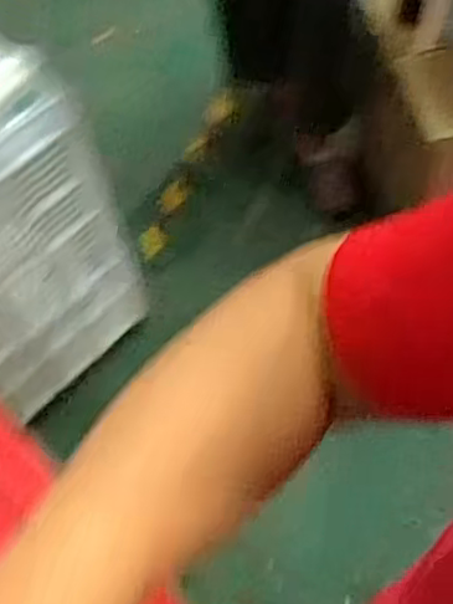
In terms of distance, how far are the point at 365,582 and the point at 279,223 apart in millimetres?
879

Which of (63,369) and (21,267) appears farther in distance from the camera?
(63,369)

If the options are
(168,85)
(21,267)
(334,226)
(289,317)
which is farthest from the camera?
(168,85)

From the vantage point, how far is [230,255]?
6.425 feet

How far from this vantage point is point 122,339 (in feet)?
5.848

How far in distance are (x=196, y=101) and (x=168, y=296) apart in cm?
100.0

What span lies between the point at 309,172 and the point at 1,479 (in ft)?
4.752

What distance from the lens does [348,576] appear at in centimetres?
145.9

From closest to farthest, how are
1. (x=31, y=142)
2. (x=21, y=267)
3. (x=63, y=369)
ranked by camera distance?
(x=31, y=142)
(x=21, y=267)
(x=63, y=369)

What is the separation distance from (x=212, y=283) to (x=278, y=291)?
1.542 meters

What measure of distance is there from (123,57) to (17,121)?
1.297 metres

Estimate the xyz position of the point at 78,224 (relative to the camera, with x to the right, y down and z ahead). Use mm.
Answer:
(-273, -145, 1512)

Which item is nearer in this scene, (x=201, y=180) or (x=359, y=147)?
(x=359, y=147)

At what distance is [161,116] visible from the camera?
2.604 meters

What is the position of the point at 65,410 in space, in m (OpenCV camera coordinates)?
(-0.329, 0.223, 1.671)

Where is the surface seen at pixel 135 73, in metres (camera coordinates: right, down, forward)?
(-0.275, -0.701, 2.479)

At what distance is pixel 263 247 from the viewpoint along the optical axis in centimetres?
196.8

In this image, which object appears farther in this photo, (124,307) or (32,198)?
(124,307)

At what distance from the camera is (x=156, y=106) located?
259.2 cm

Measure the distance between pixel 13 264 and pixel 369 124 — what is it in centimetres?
85.6

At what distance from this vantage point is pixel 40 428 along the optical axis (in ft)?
5.303

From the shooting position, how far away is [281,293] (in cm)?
37.3

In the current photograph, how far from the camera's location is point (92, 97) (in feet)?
8.014
